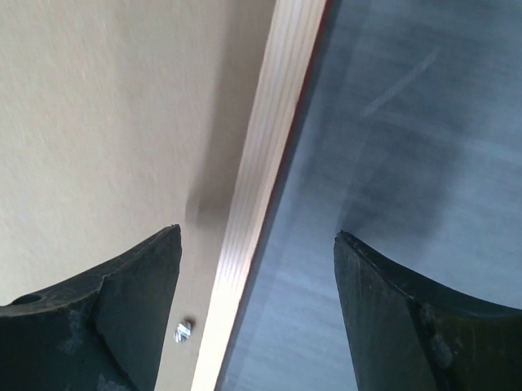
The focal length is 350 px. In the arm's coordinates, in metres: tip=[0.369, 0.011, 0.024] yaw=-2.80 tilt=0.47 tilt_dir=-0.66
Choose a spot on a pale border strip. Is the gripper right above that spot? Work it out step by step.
Pale border strip: pixel (296, 18)
Where the gripper would land: (259, 226)
Error right in the picture ≈ 0.013 m
Error up in the picture ≈ 0.084 m
Picture right, in the arm's axes = (cos(yaw), sin(yaw)) = (cos(-2.80), sin(-2.80)) = (-0.942, -0.335)
Picture up, in the arm's axes = (-sin(yaw), cos(yaw)) = (0.335, -0.942)
Move = error right × picture right + error up × picture up = 0.013 × (-0.942, -0.335) + 0.084 × (0.335, -0.942) = (0.016, -0.083) m
Target = tip + move = (0.369, 0.011) + (0.016, -0.083) = (0.385, -0.072) m
Distance to move = √(0.016² + (-0.083)²) = 0.085 m
Lined up (within 0.02 m)? 0.085 ≥ 0.02, so no
